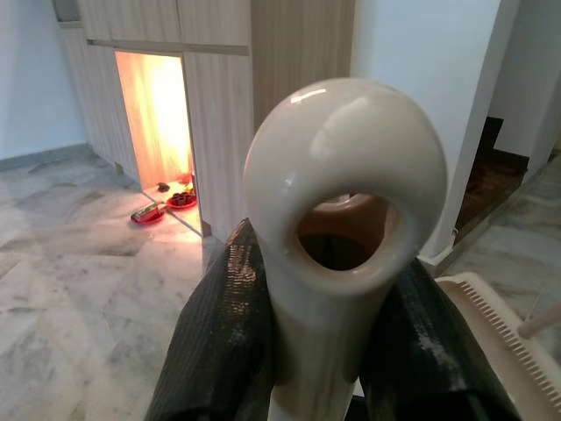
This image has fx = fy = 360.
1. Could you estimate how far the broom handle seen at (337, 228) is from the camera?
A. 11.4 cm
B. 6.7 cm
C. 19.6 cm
B
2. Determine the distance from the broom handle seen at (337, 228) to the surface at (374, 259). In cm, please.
1.0 cm
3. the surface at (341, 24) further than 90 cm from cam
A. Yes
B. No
A
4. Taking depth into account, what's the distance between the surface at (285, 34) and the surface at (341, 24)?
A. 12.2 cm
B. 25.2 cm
B
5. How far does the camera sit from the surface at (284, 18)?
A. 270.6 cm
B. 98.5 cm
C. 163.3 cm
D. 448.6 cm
B
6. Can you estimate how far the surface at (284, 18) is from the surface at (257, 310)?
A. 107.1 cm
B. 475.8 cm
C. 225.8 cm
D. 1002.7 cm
A
